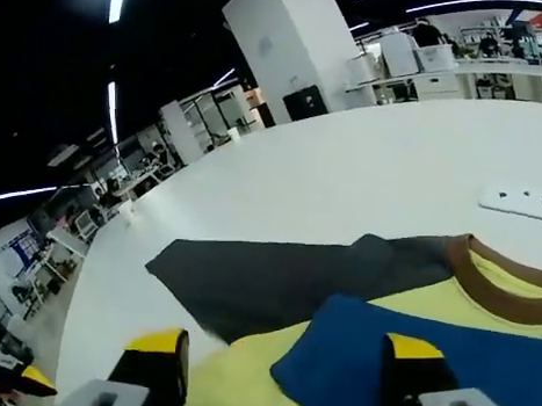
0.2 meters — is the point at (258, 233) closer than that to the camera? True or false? false
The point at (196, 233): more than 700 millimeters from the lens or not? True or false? false
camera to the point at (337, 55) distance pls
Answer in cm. 226.4
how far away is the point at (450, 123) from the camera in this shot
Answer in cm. 40.2
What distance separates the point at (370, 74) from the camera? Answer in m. 1.931
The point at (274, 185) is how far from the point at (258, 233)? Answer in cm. 16.5
